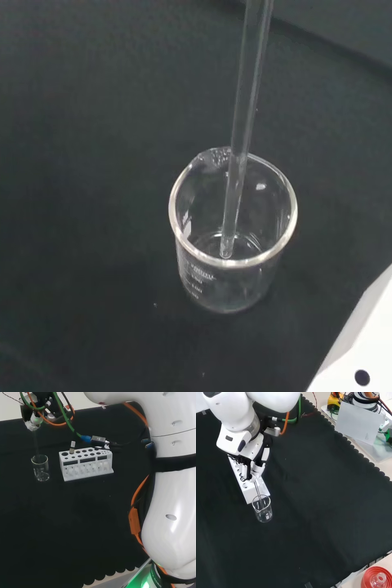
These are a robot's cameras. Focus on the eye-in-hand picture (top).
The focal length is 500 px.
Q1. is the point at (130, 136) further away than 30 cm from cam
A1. yes

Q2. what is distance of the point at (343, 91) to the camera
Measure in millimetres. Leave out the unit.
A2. 431

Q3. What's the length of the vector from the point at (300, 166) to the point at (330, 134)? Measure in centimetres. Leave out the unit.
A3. 4.2

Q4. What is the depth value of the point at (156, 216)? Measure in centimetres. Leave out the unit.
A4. 37.0

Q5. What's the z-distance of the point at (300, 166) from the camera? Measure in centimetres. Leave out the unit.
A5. 39.3

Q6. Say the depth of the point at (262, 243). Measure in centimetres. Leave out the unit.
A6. 34.2

